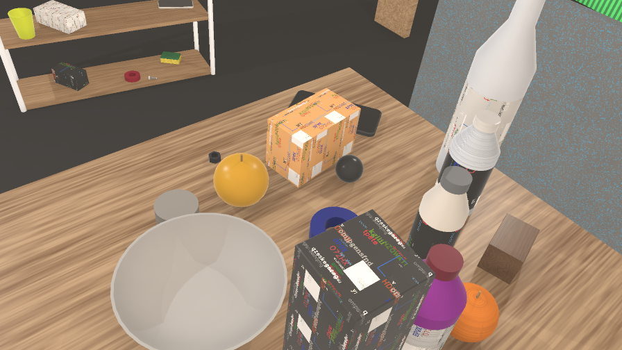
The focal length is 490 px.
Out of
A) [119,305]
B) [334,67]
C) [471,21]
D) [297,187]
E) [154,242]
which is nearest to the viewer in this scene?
[119,305]

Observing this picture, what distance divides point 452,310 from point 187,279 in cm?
29.0

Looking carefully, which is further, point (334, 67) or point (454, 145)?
point (334, 67)

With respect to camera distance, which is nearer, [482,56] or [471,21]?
[482,56]

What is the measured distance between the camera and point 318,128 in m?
0.652

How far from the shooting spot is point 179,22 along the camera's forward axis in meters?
2.098

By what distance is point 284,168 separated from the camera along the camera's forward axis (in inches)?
26.91

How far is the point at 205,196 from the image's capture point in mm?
656

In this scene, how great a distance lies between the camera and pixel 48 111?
6.637ft

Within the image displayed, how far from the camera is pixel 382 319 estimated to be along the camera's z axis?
33.8 centimetres

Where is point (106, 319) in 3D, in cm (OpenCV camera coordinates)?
(-21.3, 15.1, 51.4)

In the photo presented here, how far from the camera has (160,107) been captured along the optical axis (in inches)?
83.25

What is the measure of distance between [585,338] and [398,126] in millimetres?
403

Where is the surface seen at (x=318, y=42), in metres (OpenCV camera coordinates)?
(0.043, -0.721, 2.677)

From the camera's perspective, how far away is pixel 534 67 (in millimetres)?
603

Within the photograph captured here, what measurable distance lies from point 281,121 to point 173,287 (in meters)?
0.251

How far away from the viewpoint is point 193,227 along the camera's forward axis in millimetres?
577

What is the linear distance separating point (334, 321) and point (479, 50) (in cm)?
43.1

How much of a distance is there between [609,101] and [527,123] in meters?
0.157

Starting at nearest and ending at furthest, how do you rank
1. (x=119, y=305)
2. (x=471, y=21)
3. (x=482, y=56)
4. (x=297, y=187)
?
(x=119, y=305), (x=482, y=56), (x=297, y=187), (x=471, y=21)

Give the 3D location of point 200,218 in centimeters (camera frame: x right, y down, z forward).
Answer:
(-12.9, 5.1, 57.7)

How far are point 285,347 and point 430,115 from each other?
82.4 cm

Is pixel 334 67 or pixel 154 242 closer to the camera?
pixel 154 242
